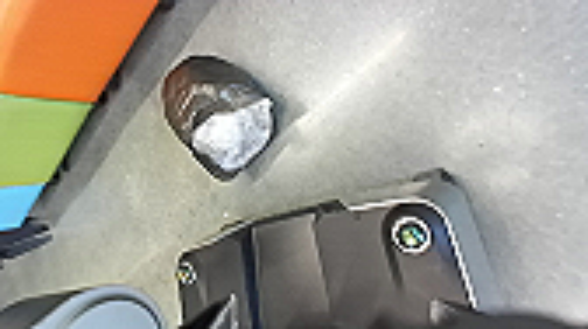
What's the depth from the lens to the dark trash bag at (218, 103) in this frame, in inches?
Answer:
32.1
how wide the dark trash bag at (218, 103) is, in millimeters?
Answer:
323
